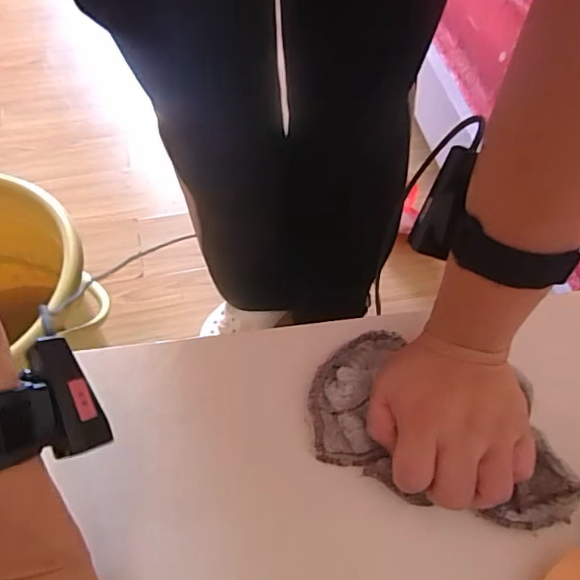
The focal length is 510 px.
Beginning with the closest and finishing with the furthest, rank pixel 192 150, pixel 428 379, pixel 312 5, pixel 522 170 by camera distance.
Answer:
pixel 522 170, pixel 428 379, pixel 312 5, pixel 192 150

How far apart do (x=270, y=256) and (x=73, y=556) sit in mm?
565

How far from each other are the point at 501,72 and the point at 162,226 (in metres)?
0.648

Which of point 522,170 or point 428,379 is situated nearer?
point 522,170

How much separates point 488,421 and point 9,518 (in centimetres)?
26.4

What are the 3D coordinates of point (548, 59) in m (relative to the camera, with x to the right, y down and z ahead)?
(0.112, -0.096, 0.226)

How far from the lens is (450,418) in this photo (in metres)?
0.292

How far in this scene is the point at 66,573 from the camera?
262 mm

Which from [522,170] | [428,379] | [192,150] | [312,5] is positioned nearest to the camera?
[522,170]

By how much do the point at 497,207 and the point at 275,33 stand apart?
40.4 cm

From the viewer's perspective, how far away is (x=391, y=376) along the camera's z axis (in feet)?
1.075

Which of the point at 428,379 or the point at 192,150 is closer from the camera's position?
the point at 428,379

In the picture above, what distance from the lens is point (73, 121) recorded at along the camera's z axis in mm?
1288

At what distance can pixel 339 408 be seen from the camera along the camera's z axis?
34.0 centimetres

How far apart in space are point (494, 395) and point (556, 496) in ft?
0.254

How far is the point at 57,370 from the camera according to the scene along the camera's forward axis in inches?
11.82

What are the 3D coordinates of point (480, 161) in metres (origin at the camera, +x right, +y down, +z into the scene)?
(0.103, -0.066, 0.278)

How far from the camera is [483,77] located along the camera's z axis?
32.67 inches

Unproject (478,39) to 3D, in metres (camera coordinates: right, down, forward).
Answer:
(0.295, -0.377, 0.824)

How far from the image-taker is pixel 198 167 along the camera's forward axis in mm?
720

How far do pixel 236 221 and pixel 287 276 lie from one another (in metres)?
0.113

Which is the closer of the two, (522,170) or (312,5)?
(522,170)

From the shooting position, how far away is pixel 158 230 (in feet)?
3.430
